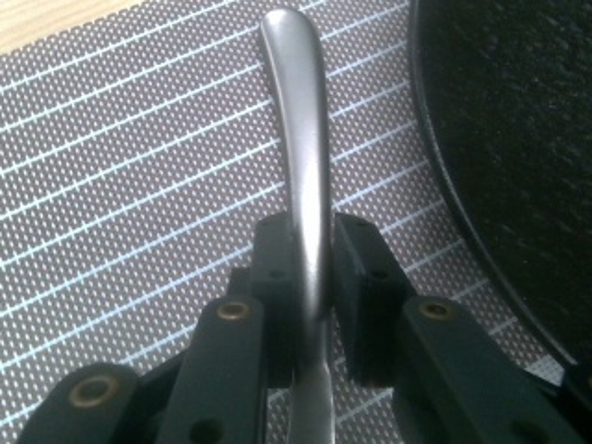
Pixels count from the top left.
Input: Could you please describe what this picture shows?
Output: A black gripper is closed around a silver metal utensil above a woven, striped placemat, with a dark, round-edged object that looks like a plate on the right.
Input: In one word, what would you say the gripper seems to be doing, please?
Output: Grasping
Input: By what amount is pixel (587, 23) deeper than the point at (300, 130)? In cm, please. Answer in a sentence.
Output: Relative to the point at (300, 130), pixel (587, 23) is further back by 2.6 centimeters.
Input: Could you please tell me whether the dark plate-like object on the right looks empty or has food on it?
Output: The visible part of it looks empty.
